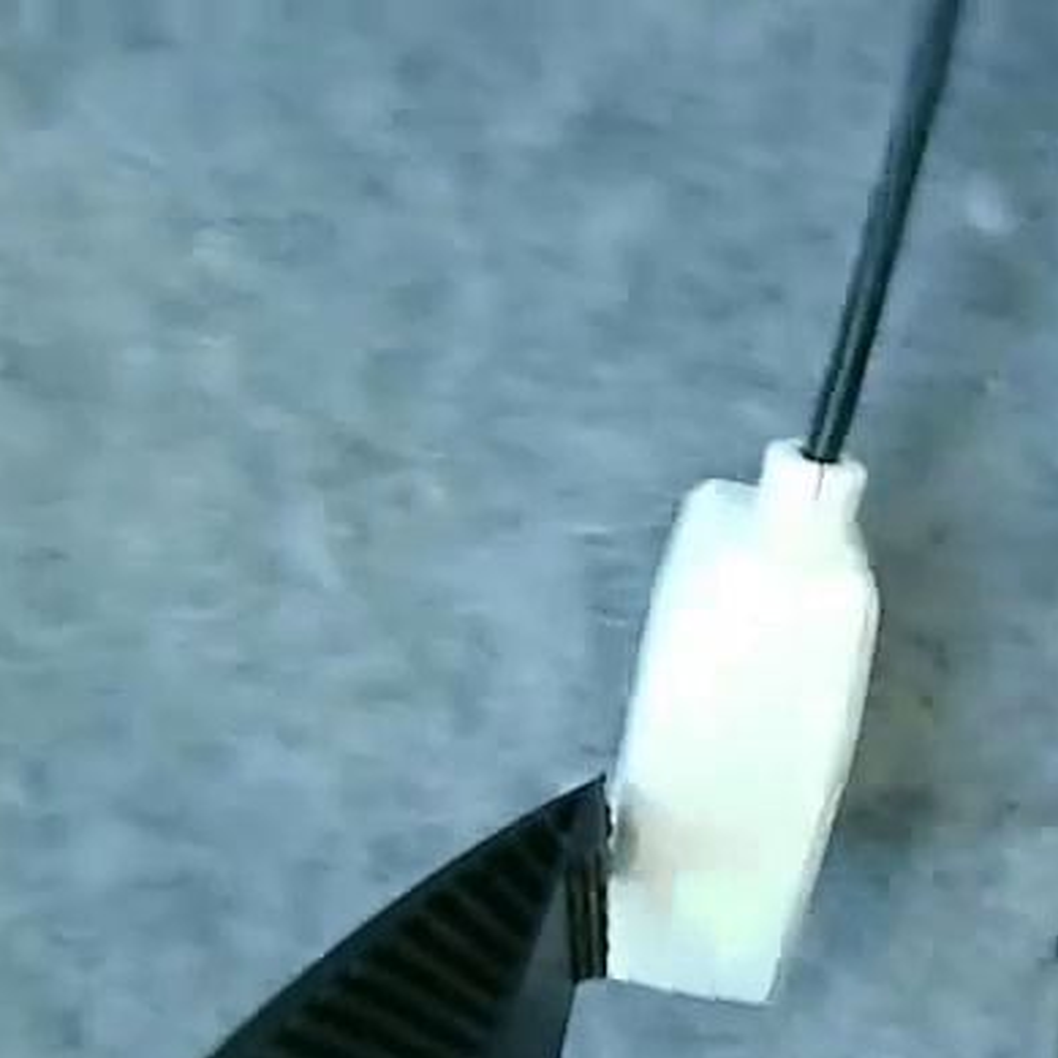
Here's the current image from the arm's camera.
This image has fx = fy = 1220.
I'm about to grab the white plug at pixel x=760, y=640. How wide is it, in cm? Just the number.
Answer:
2.2
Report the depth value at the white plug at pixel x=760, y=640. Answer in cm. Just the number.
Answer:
11.7
